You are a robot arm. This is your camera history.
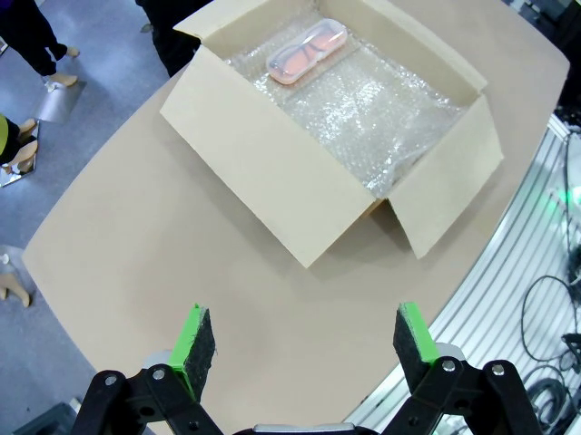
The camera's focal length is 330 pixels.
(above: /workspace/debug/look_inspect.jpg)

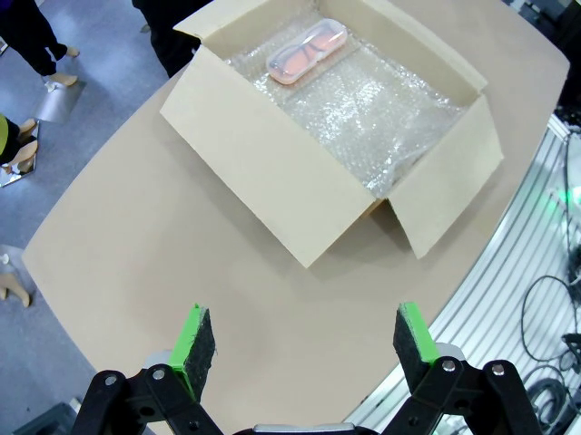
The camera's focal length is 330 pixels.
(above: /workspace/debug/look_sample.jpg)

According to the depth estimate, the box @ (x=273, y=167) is 42.1 centimeters from the camera.
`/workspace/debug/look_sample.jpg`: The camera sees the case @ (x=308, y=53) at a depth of 50.5 centimeters.
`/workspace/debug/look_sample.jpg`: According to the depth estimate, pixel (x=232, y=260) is 46.9 centimeters from the camera.
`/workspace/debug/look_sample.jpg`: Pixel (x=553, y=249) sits 61.0 centimeters from the camera.
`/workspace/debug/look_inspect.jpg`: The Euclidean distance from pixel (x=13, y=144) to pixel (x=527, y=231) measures 223.4 centimeters.
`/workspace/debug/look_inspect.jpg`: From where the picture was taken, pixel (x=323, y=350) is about 44.2 centimeters away.
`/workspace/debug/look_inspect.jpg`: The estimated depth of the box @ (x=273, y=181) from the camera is 42.5 centimeters.
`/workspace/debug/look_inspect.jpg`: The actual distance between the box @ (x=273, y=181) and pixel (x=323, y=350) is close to 24.5 centimeters.
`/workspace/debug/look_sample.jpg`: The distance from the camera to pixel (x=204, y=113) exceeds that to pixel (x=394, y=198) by 7.5 centimeters.
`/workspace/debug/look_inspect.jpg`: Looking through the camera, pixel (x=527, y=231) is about 61.9 centimeters away.
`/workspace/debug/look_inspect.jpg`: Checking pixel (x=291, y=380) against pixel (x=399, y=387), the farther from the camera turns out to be pixel (x=399, y=387).
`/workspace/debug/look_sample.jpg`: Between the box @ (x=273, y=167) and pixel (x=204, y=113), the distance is 13.6 centimeters.
